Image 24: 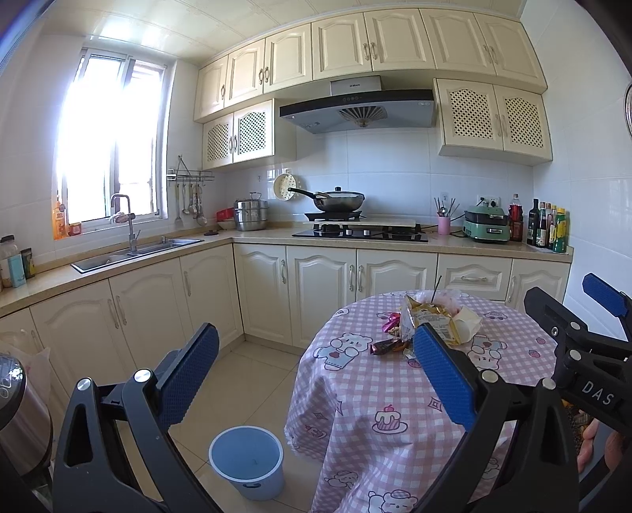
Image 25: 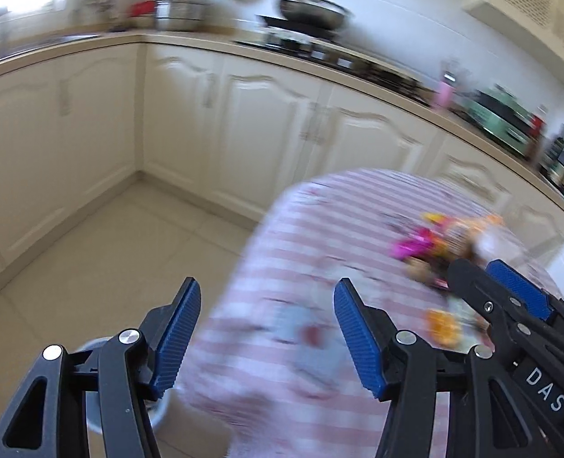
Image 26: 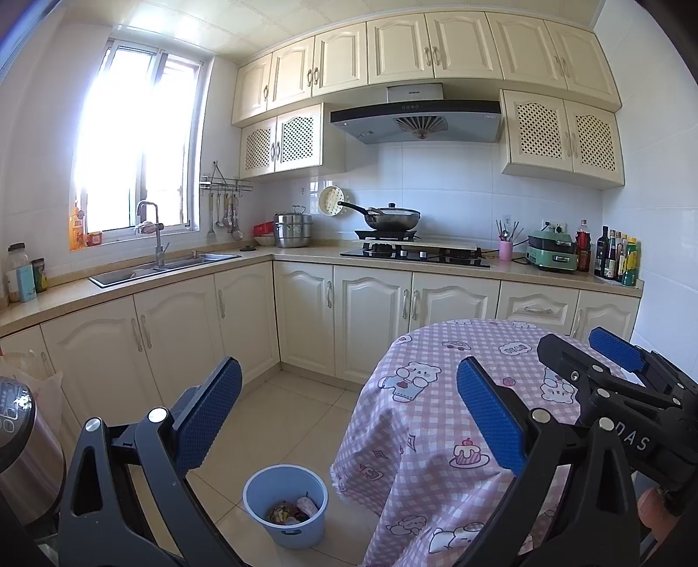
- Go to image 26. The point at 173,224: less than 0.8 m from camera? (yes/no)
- No.
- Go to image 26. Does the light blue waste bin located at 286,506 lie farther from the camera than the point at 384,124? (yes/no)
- No.
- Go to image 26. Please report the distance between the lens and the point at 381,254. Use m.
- 1.45 m.
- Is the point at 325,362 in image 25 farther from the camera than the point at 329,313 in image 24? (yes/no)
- No.
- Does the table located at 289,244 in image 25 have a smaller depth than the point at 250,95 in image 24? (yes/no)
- Yes.
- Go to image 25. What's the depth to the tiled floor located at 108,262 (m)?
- 0.96 m.
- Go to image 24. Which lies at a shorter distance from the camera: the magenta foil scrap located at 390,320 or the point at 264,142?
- The magenta foil scrap located at 390,320.
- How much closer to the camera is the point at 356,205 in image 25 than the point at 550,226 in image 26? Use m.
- 0.97 m.
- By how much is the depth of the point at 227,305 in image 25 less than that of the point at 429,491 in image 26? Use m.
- 0.07 m.
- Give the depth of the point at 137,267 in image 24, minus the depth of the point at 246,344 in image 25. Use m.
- 0.70 m.
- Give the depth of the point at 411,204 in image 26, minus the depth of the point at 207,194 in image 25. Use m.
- 0.44 m.
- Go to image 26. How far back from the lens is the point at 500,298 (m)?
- 1.06 m.
